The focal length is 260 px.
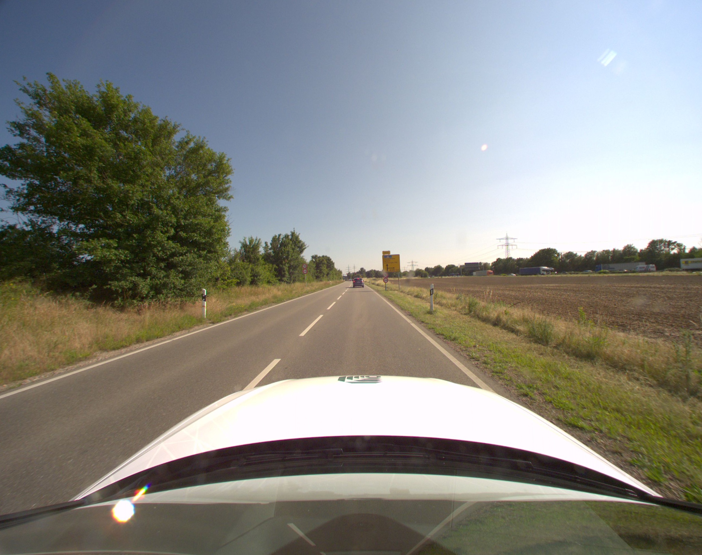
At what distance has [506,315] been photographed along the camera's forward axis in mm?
8283

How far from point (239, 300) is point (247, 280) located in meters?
5.83

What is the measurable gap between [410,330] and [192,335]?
6.16 meters

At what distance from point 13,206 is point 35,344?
8.53 m

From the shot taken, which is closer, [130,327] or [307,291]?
[130,327]

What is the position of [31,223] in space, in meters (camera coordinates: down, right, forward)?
(-1.89, -11.87, 9.62)

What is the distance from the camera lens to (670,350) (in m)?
4.48

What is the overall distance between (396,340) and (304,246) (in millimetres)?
32682

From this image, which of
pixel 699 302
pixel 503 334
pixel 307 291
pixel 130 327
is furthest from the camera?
pixel 307 291

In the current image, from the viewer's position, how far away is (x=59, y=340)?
561 centimetres

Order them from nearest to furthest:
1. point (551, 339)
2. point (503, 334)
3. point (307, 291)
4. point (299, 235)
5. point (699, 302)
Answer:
1. point (551, 339)
2. point (503, 334)
3. point (699, 302)
4. point (307, 291)
5. point (299, 235)

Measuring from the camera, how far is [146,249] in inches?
394

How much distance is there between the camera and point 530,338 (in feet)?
20.8

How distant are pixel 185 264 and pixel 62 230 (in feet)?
12.5

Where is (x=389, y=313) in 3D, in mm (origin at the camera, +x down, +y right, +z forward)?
(1553, 1423, 10984)

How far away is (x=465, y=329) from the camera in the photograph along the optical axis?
7328mm

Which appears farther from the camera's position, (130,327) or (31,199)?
(31,199)

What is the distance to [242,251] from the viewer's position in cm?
2529

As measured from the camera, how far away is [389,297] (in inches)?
798

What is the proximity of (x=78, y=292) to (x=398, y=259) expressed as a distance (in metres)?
26.1

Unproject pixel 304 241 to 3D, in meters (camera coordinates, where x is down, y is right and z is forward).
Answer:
(-4.70, -7.13, 36.65)

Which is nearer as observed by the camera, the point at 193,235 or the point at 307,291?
the point at 193,235

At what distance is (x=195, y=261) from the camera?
1172 cm
